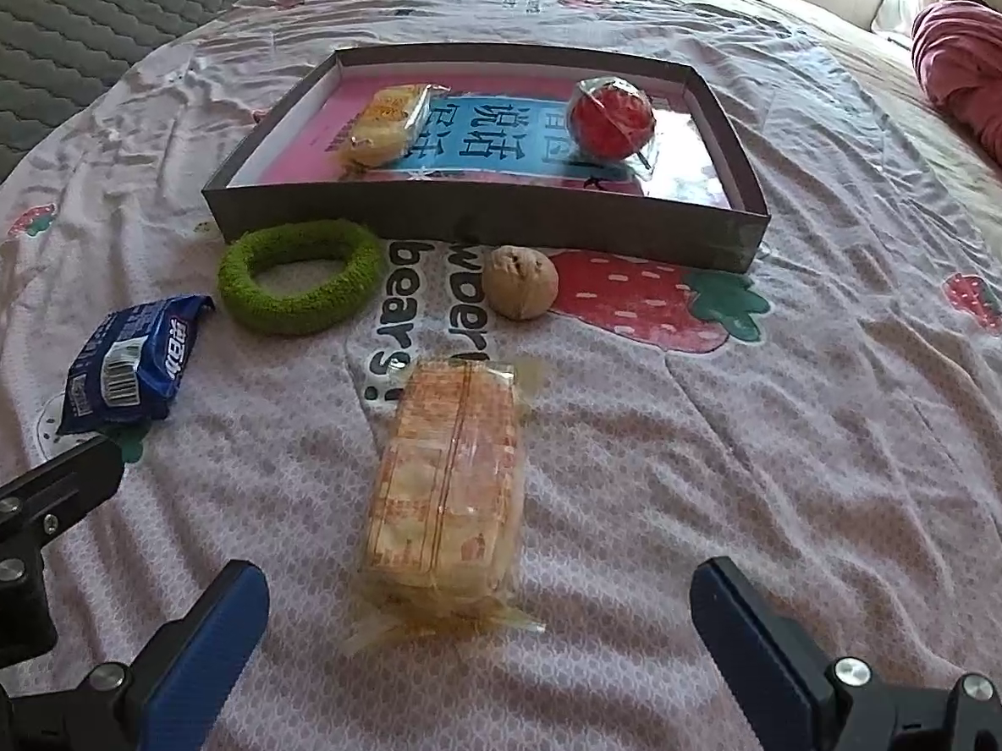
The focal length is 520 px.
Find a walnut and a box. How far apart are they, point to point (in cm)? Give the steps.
Walnut: at (525, 282), depth ~ 20.6 cm
Box: at (487, 218), depth ~ 24.2 cm
Offset across the image ~ 4.5 cm
Depth offset = 24.2 - 20.6 = 3.6 cm
Straight-line distance = sqrt(offset across the image**2 + depth offset**2) = sqrt(4.5**2 + 3.6**2) = 5.8 cm
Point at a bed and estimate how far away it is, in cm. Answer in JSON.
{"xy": [784, 468], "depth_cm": 16.6}
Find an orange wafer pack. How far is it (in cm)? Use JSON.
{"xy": [444, 493], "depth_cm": 14.1}
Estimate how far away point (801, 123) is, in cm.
33.9
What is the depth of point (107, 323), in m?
0.204
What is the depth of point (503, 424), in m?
0.157
